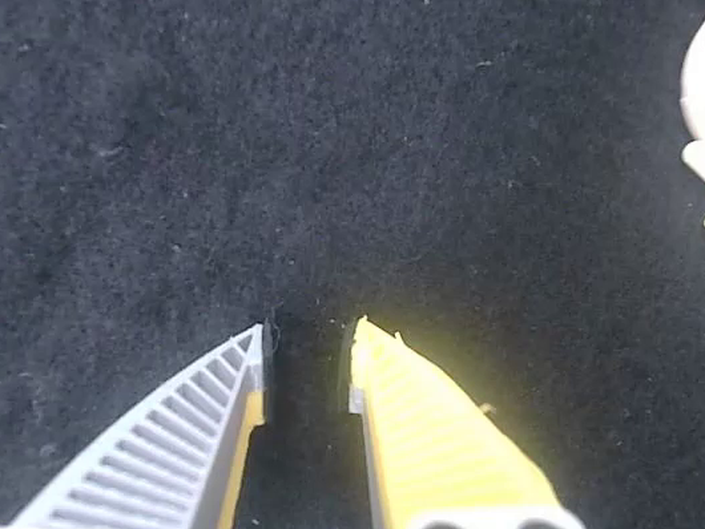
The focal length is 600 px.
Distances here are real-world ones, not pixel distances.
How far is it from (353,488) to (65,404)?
60mm

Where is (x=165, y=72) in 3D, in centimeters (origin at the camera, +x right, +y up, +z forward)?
(-3.7, 3.8, 11.7)

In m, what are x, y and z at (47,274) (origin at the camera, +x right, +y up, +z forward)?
(-0.059, -0.002, 0.116)

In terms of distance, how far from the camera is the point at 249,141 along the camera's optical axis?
0.120 m

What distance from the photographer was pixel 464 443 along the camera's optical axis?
90 mm

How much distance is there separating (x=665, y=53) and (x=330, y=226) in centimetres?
8.1

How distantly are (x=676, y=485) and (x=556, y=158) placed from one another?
3.06 inches

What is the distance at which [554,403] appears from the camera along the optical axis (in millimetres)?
133

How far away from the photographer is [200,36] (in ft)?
0.387

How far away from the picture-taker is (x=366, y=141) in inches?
4.87

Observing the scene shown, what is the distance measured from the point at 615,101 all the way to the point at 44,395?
0.431ft

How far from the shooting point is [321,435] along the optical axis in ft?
0.413

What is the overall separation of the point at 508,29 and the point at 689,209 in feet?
0.182

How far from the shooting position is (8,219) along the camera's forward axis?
0.114 m

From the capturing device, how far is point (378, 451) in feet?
0.300

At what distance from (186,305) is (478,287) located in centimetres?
6.0

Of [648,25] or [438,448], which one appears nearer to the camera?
[438,448]

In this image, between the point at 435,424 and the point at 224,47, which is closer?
the point at 435,424

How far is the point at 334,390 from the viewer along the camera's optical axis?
12.6 cm

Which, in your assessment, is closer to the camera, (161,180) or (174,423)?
(174,423)

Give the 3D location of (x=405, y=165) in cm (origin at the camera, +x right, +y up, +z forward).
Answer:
(1.1, 2.1, 12.5)
